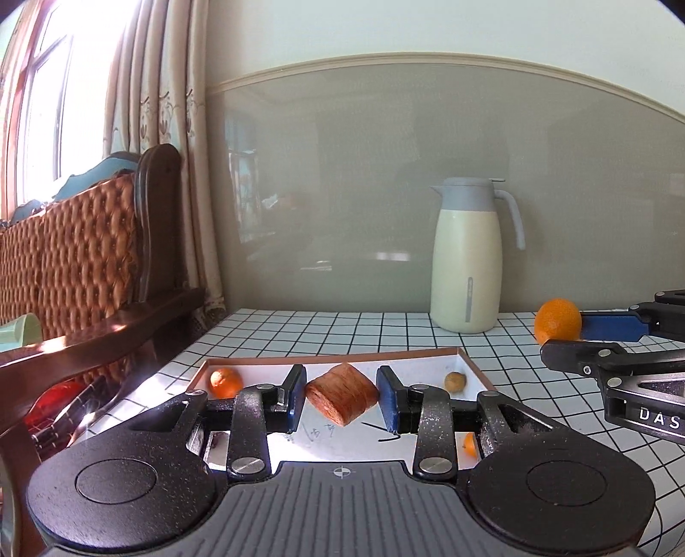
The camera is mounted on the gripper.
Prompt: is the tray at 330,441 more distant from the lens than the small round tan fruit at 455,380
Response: no

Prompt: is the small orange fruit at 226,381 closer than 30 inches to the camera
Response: yes

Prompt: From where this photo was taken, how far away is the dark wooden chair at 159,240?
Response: approx. 593 millimetres

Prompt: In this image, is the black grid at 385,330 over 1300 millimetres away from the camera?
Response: no

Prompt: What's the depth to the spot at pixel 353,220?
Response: approx. 666 millimetres

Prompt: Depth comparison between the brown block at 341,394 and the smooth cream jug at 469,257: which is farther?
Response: the smooth cream jug

